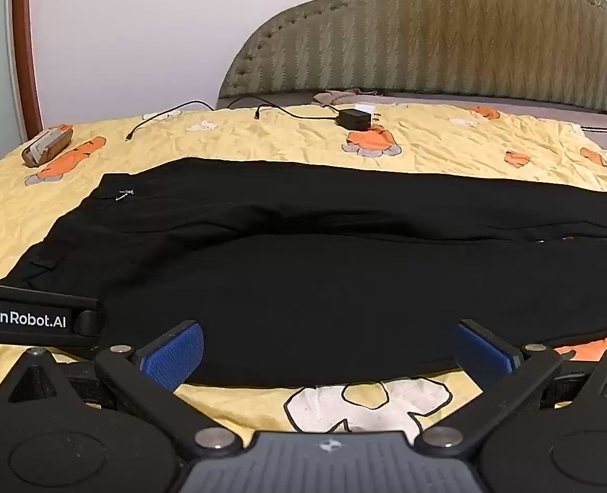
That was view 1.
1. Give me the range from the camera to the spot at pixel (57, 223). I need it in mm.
429 mm.
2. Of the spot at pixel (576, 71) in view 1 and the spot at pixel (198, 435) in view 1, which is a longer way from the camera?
The spot at pixel (576, 71) in view 1.
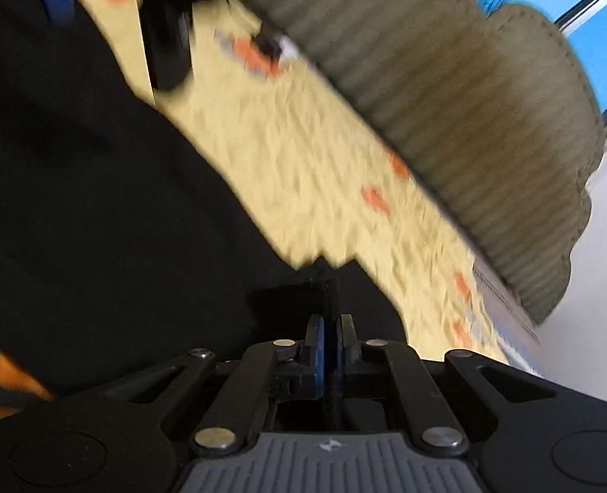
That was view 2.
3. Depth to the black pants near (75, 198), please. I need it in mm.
145 mm.
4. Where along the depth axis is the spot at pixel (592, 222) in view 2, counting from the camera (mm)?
1416 mm.
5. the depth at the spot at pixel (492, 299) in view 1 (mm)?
308 mm.
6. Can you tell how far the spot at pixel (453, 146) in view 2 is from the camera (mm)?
1254 mm.
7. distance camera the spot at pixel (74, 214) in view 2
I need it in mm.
141 mm.
